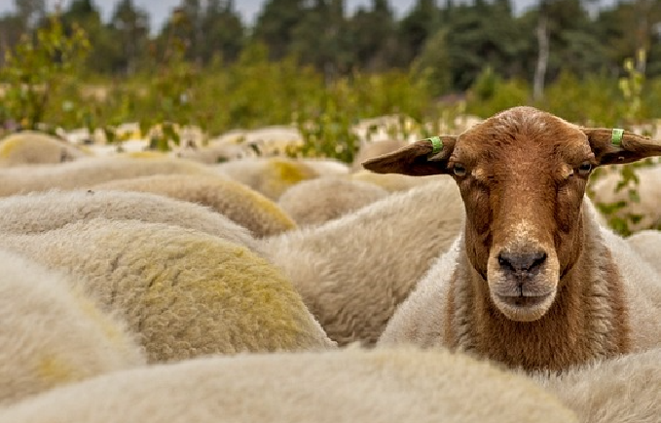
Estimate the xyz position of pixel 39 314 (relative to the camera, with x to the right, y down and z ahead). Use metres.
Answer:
(-0.65, 0.23, 2.94)

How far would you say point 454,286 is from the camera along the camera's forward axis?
509 cm

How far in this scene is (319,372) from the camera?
8.27 ft

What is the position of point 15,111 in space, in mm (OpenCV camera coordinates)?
(-2956, -940, 12363)

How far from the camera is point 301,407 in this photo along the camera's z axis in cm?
234

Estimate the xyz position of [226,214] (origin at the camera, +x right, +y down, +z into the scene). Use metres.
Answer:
(-0.54, 0.02, 6.73)

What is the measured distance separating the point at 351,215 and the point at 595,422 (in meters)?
3.58

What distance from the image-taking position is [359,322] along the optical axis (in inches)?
236

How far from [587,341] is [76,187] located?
3637mm

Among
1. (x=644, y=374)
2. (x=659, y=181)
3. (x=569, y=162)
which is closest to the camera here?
(x=644, y=374)

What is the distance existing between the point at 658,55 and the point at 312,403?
2666 inches

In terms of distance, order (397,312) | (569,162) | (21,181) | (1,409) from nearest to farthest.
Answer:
1. (1,409)
2. (569,162)
3. (397,312)
4. (21,181)

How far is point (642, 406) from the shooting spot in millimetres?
3177

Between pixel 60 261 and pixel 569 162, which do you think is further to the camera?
pixel 569 162

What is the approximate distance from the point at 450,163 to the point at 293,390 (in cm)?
250

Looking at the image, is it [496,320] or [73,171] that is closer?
[496,320]

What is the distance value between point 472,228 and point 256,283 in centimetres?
97

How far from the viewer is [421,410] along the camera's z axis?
2438mm

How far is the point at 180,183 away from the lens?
6971mm

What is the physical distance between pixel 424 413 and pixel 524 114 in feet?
8.40

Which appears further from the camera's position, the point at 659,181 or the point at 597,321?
the point at 659,181

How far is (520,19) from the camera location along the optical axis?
6545 cm

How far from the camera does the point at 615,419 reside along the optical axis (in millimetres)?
3121
